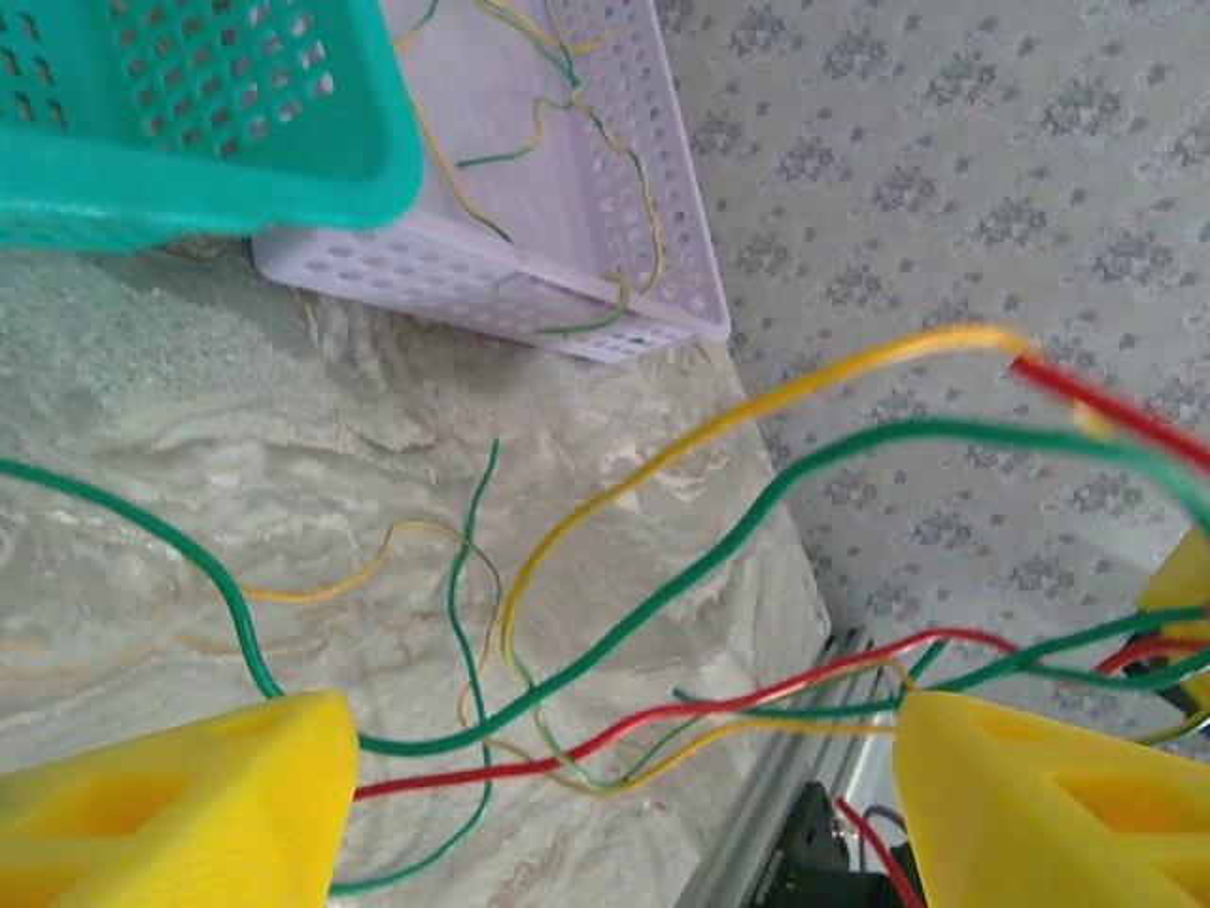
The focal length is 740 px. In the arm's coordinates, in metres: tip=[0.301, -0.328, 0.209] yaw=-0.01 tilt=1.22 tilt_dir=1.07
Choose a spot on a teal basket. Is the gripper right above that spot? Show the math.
Teal basket: at (161, 122)
Going straight down, the gripper lands at: (58, 808)
Error right in the picture ≈ -0.050 m, after correcting for the viewing angle (in raw pixels, the point is right of the landing spot)
Error up in the picture ≈ 0.206 m
Picture right, in the arm's axes = (cos(yaw), sin(yaw)) = (cos(-0.01), sin(-0.01)) = (1.000, -0.010)
Picture up, in the arm's axes = (-sin(yaw), cos(yaw)) = (0.010, 1.000)
Move = error right * picture right + error up * picture up = -0.050 * (1.000, -0.010) + 0.206 * (0.010, 1.000) = (-0.048, 0.206) m
Goal = tip + move = (0.301, -0.328) + (-0.048, 0.206) = (0.253, -0.122) m
Length of the move = sqrt((-0.048)^2 + 0.206^2) = 0.212 m
Lined up (within 0.02 m)? 0.212 >= 0.02, so no
